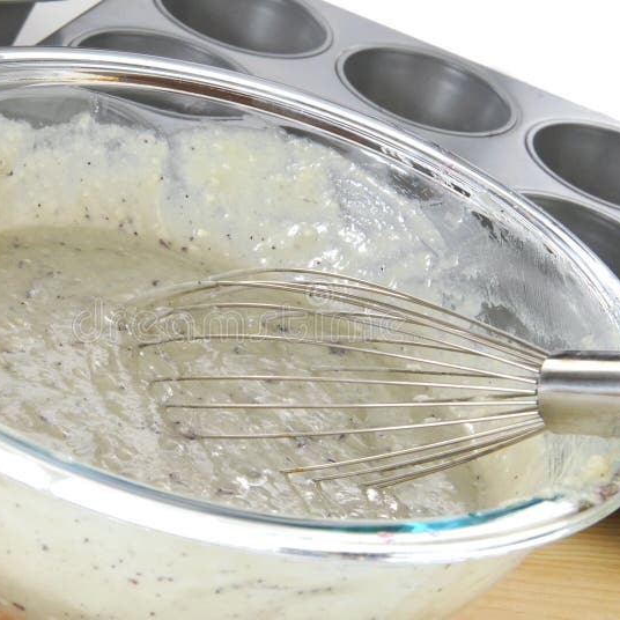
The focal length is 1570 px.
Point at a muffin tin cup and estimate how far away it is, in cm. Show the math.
Location: (427, 89)
Edge pixels: (339, 61), (515, 119)
Span in the image = √((515 − 339)² + (119 − 61)²) = 185 px
Actual span ≈ 7.1 cm
Distance from the camera = focal length × actual span / span in the image = 1570 × 7.1 / 185 = 60.3 cm
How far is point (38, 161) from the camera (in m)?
0.430
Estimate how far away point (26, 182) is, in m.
0.431
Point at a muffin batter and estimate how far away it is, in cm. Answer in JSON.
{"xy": [100, 374], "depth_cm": 39.1}
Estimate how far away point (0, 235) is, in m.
0.429
